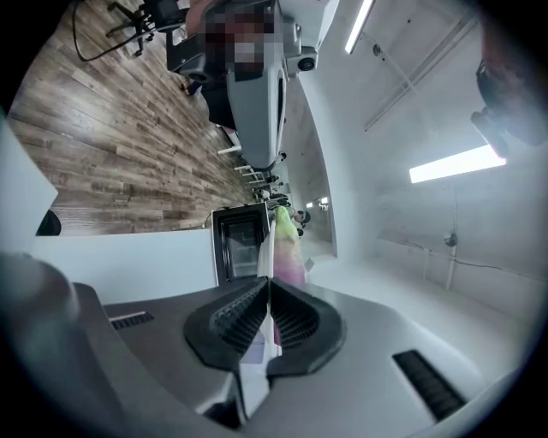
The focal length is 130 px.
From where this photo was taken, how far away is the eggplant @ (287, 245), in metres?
0.142
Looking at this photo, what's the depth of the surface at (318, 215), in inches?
193.2
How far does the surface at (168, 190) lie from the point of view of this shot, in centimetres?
109.7
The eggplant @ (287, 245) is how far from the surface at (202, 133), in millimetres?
2528
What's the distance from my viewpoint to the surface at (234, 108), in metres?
0.074
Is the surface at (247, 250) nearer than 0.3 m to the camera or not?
No
